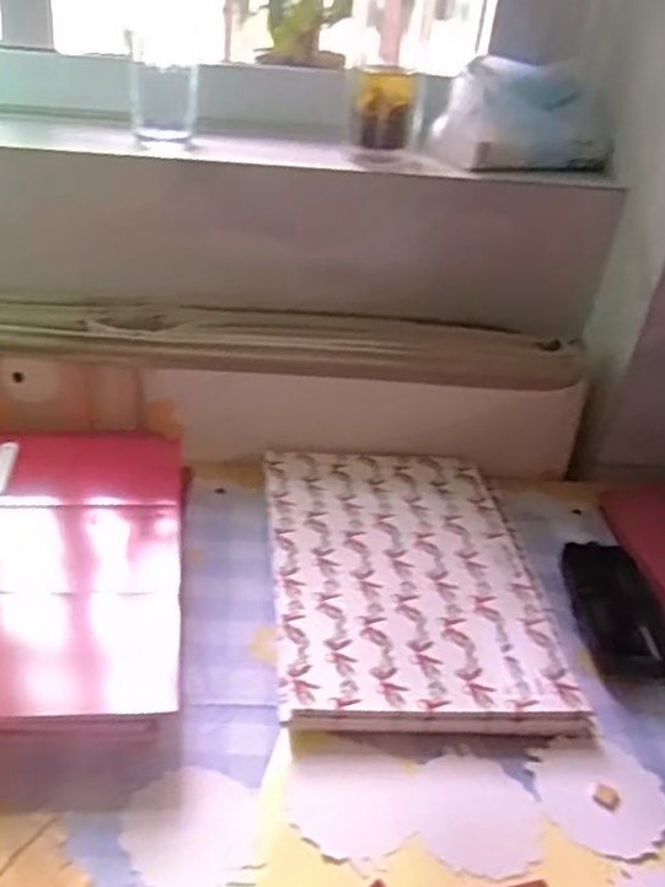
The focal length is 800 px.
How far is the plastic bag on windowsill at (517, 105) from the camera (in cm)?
69.1
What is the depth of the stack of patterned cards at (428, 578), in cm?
56.6
